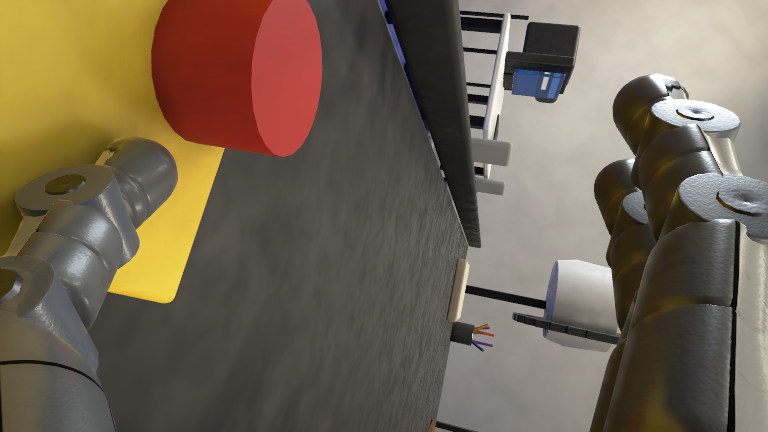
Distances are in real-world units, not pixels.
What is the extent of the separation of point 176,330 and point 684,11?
6.200 m

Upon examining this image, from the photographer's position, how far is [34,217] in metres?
0.097

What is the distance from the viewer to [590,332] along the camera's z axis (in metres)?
2.906

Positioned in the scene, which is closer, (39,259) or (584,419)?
(39,259)

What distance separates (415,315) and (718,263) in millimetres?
882

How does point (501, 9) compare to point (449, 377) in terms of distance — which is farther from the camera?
point (501, 9)

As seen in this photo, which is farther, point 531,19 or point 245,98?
point 531,19

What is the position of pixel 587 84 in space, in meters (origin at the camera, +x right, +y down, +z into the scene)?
(2.109, -1.363, 5.180)

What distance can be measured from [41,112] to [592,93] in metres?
5.655

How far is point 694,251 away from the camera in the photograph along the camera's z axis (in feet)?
0.212

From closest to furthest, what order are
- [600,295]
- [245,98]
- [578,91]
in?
[245,98] < [600,295] < [578,91]

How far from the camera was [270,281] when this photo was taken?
0.284 meters

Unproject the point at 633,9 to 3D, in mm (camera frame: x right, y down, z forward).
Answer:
(2598, -2151, 5205)

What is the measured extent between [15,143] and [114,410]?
114 mm

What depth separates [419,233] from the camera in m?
0.800

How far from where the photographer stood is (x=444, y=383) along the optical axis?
500.1 cm

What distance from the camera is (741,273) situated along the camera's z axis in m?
0.060

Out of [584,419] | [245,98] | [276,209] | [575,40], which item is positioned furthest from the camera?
[584,419]

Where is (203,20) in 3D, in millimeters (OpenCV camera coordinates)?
(-48, -51, 132)

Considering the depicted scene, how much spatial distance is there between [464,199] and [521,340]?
4130 mm

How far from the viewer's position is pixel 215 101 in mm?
134

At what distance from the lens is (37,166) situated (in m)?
0.107

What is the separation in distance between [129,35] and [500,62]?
9.706 ft
